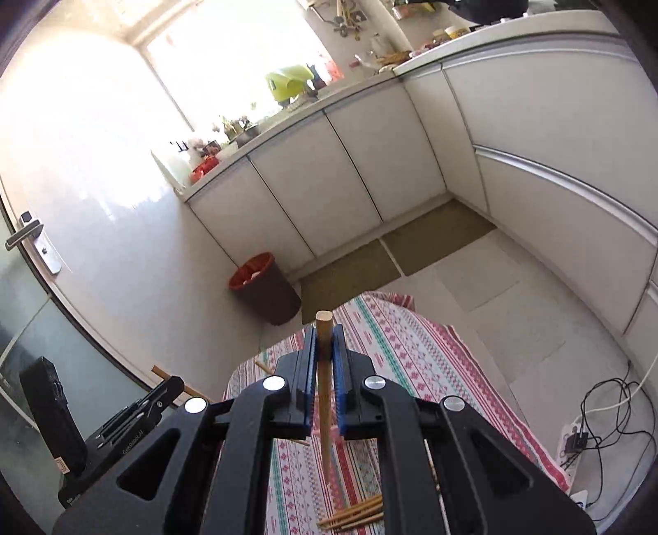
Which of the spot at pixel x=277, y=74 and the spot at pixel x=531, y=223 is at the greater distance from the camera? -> The spot at pixel x=277, y=74
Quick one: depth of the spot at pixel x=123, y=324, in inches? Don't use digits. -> Twenty-one inches
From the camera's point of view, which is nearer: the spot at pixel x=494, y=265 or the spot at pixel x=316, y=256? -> The spot at pixel x=494, y=265
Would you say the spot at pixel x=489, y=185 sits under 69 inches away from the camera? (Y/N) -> Y
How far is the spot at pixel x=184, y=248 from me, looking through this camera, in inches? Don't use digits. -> Thirty-nine inches
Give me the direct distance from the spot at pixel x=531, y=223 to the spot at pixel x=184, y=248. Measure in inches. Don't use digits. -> Fifty-three inches
